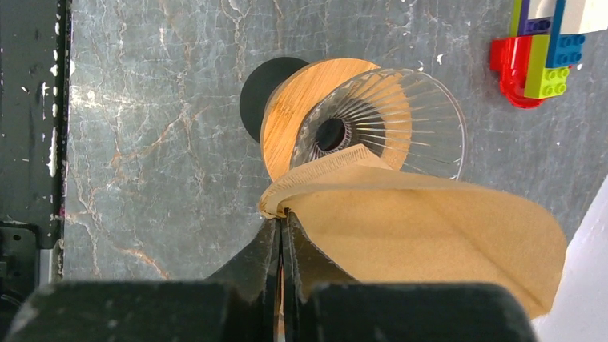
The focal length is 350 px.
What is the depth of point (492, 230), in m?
0.142
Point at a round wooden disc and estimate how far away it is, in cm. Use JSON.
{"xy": [320, 77], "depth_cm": 19.9}
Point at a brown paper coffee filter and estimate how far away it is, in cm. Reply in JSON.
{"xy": [405, 227], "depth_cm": 15.6}
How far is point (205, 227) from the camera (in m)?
0.374
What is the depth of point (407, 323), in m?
0.032
